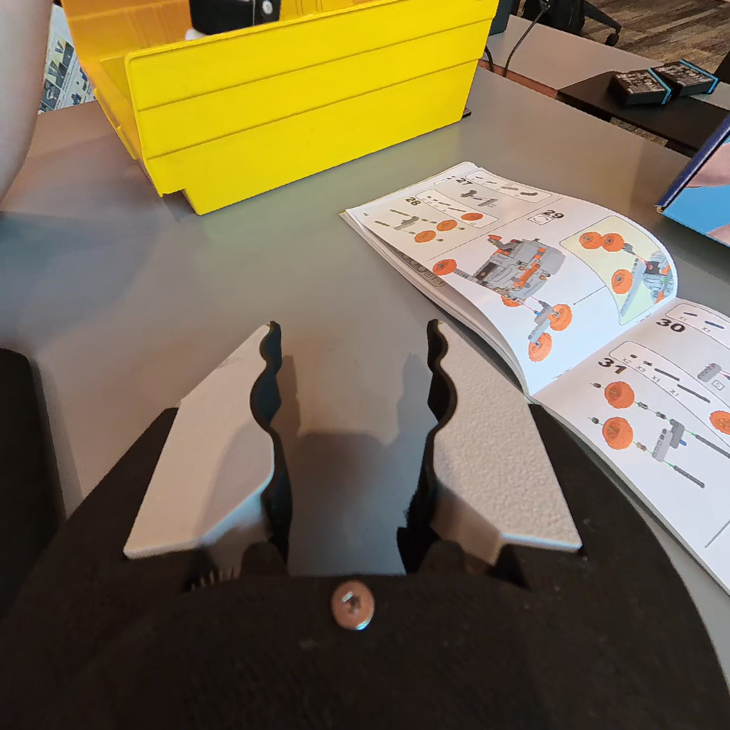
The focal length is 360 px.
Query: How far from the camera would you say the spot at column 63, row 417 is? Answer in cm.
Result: 17.9
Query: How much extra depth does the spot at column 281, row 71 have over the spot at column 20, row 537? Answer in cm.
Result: 8.4
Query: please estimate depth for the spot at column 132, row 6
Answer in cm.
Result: 29.9
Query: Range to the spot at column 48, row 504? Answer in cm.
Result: 15.1
